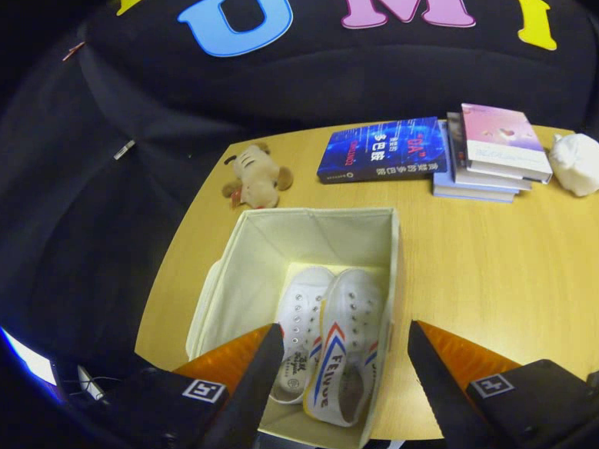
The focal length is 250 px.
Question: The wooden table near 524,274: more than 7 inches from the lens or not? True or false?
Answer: true

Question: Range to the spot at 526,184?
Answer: about 12.1 inches

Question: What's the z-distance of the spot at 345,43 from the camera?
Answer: about 19.7 inches

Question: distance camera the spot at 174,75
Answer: about 25.5 inches

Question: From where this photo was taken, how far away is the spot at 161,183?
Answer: about 38.5 inches

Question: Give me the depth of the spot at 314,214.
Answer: about 11.2 inches

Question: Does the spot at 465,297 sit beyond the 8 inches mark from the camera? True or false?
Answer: true

